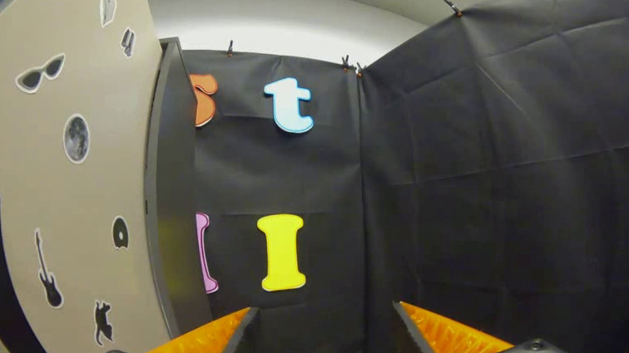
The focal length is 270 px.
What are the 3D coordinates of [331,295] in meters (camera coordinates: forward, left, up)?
(1.000, -0.069, -0.556)

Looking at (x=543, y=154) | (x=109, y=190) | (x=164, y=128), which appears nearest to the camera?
(x=109, y=190)

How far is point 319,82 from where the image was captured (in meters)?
1.165

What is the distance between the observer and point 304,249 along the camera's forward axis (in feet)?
3.264

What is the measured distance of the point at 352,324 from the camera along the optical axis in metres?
1.011

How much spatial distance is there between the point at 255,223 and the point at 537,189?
0.895 meters

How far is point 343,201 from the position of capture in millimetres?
1102

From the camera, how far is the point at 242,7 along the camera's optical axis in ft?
3.554

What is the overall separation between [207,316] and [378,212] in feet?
2.523

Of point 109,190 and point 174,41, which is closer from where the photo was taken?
point 109,190

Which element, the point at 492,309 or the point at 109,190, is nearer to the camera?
the point at 109,190

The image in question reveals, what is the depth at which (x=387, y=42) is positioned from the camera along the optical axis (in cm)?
149.2

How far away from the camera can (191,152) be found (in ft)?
2.034

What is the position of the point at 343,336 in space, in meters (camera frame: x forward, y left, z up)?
(0.984, -0.125, -0.808)

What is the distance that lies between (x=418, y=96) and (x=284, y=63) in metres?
0.613

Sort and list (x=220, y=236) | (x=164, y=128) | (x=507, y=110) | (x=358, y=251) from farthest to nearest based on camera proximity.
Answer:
(x=358, y=251)
(x=220, y=236)
(x=507, y=110)
(x=164, y=128)

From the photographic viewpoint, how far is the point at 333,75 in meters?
1.208

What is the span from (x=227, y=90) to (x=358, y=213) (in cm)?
79.0

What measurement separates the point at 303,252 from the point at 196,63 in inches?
37.75

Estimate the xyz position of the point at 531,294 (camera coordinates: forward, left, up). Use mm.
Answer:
(438, -544, -328)

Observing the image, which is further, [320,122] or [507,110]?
[320,122]

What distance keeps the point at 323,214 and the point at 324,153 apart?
0.288 metres

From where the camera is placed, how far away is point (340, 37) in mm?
1324
